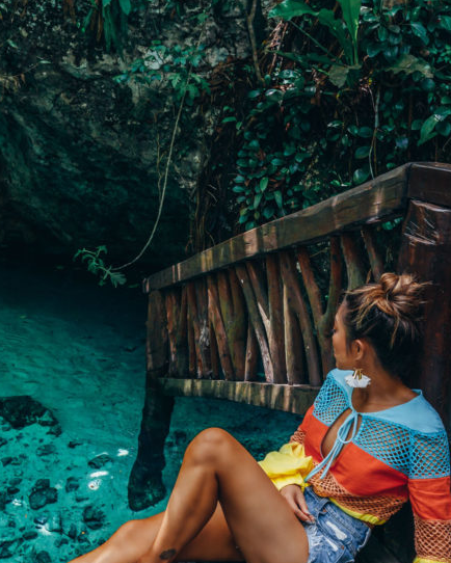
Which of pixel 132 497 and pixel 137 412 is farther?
pixel 137 412

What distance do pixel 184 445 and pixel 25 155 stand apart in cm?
301

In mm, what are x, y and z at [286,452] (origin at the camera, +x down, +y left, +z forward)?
(707, -244, 2529)

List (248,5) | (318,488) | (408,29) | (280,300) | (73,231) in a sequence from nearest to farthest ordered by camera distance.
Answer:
(318,488), (280,300), (408,29), (248,5), (73,231)

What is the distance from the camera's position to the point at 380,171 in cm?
414

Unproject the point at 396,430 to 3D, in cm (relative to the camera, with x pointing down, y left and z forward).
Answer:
(51, -57, 213)

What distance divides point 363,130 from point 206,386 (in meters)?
1.87

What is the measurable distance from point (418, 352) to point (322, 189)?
2.26 metres

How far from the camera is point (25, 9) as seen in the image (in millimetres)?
4921

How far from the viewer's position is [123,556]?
6.57 feet

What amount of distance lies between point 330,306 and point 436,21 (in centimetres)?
214

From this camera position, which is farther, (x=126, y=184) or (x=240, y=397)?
(x=126, y=184)

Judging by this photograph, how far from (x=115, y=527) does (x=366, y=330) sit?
265 centimetres

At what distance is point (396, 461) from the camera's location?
7.04 ft

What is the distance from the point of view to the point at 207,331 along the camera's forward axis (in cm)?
403

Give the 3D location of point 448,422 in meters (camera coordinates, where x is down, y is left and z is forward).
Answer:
(0.53, -0.81, 2.34)

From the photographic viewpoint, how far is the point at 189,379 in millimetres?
4077

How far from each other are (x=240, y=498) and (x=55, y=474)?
2660 millimetres

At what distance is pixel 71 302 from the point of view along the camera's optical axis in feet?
22.5

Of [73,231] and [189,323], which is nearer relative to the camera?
[189,323]

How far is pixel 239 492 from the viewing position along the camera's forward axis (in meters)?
2.05

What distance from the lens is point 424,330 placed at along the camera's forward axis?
2356 millimetres

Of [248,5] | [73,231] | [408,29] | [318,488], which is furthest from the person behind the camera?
[73,231]
